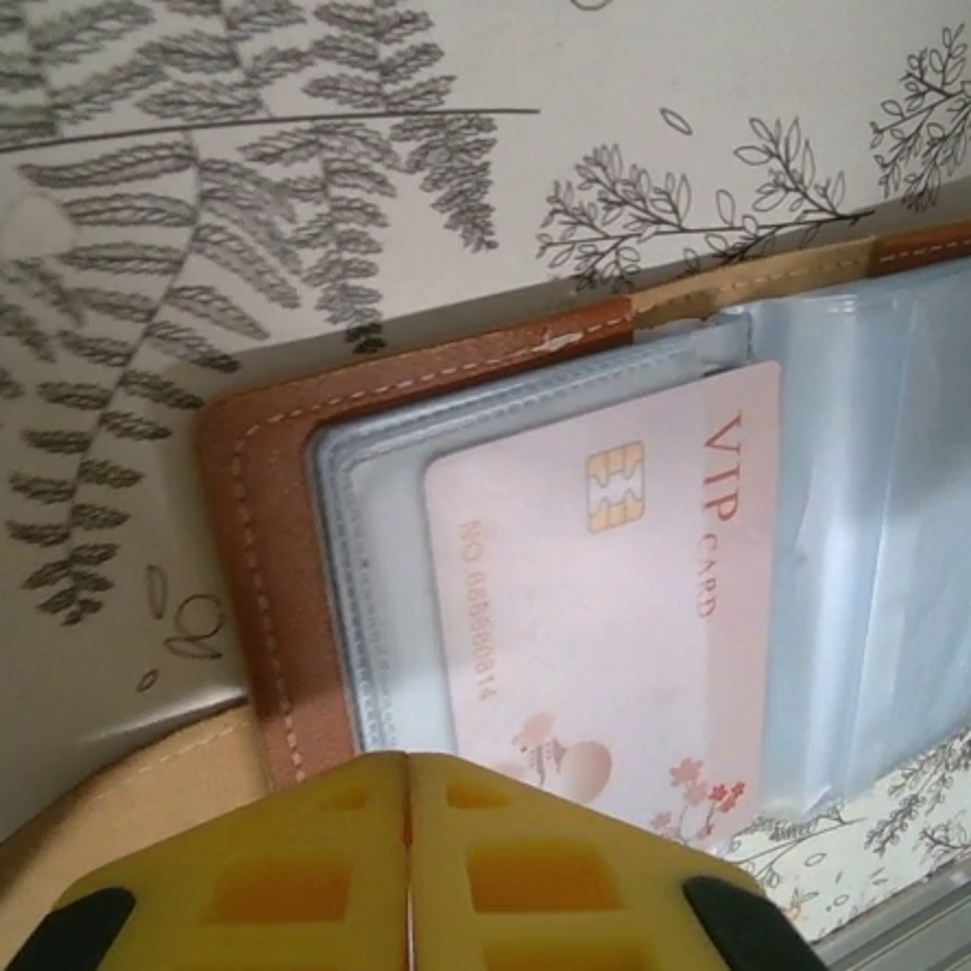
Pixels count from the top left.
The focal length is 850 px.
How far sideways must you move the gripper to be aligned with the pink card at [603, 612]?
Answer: right: 27 mm
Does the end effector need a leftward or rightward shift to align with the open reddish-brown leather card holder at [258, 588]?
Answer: left
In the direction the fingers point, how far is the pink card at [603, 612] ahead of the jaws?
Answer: about 28 mm
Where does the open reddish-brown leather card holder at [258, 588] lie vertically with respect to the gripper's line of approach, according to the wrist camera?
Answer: up: 16 mm
